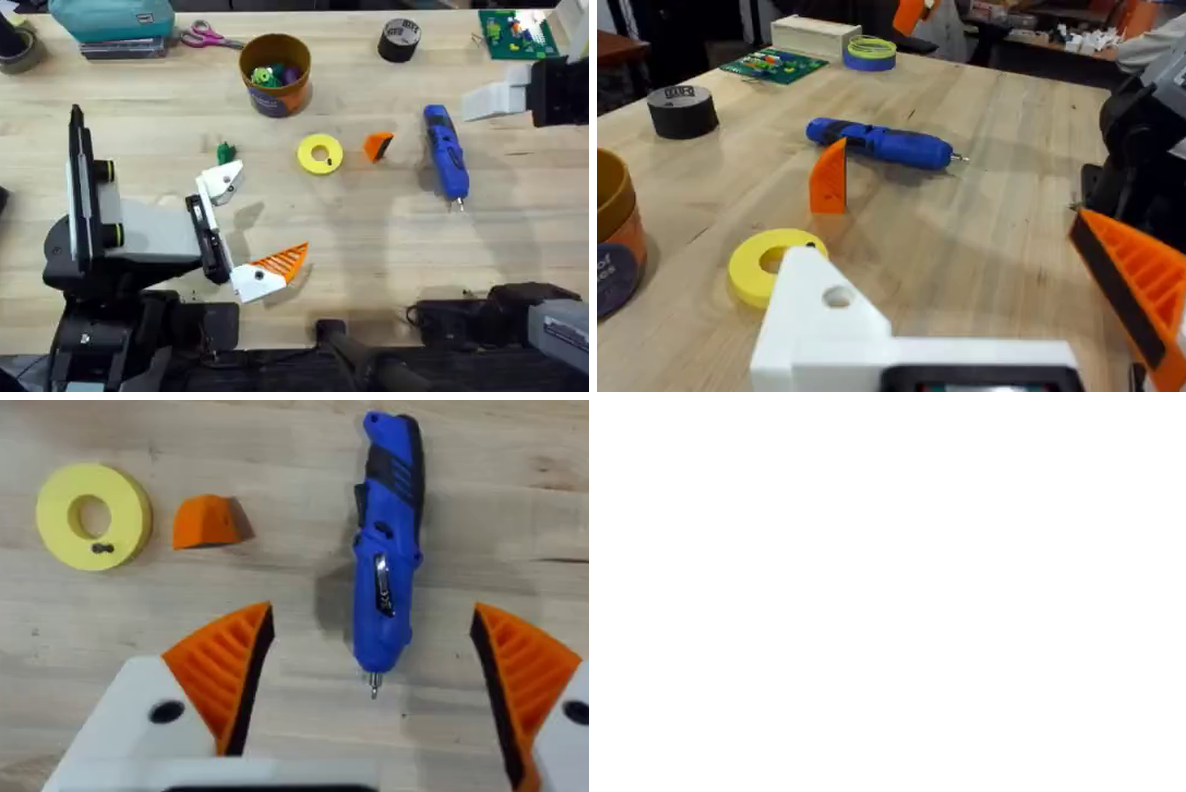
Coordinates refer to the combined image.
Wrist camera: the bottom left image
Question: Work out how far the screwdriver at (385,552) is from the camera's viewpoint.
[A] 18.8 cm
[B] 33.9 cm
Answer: [B]

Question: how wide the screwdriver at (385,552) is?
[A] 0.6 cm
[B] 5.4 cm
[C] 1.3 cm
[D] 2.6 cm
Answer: [B]

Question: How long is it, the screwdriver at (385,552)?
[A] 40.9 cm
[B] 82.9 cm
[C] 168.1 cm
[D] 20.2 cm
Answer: [D]

